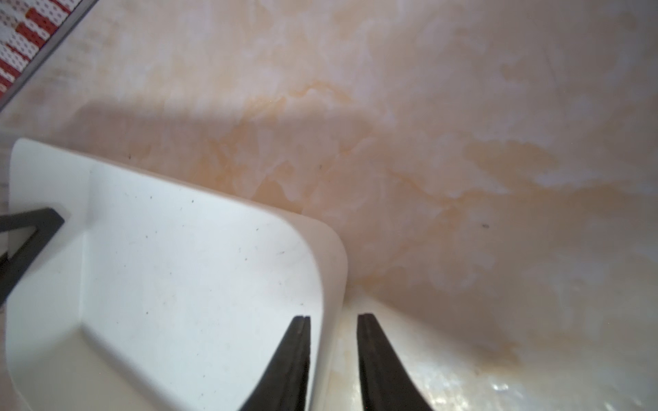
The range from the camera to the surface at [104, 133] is 20.0 cm.
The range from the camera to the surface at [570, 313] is 8.1 cm.
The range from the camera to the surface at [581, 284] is 7.9 cm.
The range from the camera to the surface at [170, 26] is 16.3 cm.
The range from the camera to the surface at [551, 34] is 8.1 cm.
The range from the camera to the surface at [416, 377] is 10.1 cm.
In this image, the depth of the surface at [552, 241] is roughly 8.2 cm.
